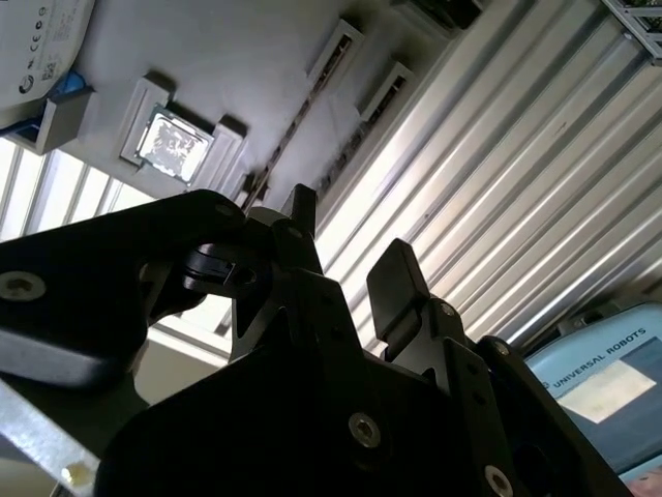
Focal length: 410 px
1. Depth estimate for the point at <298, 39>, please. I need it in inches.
Estimated at 8.9 inches.
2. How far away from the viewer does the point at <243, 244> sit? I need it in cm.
That's 10.4 centimeters.
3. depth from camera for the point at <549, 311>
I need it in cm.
I'd say 34.1 centimeters.
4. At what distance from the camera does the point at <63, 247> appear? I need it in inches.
Estimated at 3.0 inches.
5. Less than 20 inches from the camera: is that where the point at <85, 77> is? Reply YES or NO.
YES
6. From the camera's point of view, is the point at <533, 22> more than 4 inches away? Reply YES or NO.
YES
